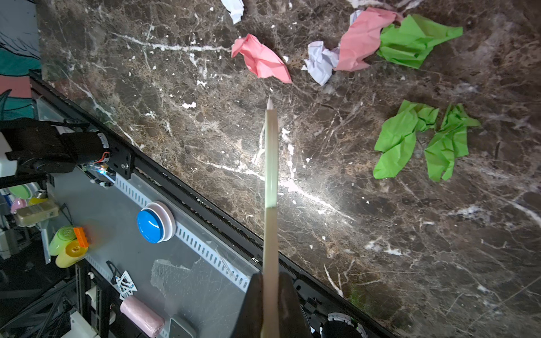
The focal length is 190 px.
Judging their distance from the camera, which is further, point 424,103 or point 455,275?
point 455,275

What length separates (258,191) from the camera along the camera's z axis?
316 mm

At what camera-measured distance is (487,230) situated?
210 mm

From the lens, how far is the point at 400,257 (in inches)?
9.97

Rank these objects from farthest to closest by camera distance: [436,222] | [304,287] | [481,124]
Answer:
1. [304,287]
2. [436,222]
3. [481,124]

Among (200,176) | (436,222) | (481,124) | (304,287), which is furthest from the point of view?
(200,176)

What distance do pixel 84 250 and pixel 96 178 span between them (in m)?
0.29

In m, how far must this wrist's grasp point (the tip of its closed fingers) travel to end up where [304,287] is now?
0.26

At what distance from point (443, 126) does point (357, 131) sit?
0.08 m

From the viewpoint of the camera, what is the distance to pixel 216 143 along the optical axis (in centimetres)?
32.6

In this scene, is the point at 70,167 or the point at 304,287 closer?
the point at 304,287

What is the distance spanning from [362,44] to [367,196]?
0.17 m

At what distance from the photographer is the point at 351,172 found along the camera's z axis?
252mm

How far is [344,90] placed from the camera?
0.763ft

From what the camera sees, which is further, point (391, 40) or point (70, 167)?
point (70, 167)

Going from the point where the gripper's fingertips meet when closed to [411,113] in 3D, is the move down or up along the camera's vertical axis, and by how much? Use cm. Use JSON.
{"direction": "up", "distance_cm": 11.0}

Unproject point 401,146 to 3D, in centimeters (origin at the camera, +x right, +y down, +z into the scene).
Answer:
(14.1, -2.9, 20.1)

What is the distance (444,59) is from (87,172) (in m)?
0.73

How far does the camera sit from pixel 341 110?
239mm

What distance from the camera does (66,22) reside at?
40.0 centimetres

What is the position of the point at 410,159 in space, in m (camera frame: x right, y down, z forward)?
(0.167, -0.018, 0.224)

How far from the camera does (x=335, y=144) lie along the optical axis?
0.25 m

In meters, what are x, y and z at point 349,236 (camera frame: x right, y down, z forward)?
(0.117, 0.082, 0.274)

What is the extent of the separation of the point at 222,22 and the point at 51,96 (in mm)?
539

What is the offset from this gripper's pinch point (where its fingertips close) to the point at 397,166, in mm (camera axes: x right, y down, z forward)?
(142, -60, 113)

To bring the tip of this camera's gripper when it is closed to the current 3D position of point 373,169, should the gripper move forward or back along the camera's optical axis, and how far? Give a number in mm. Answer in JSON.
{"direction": "forward", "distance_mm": 146}

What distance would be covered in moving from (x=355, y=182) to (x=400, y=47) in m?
0.15
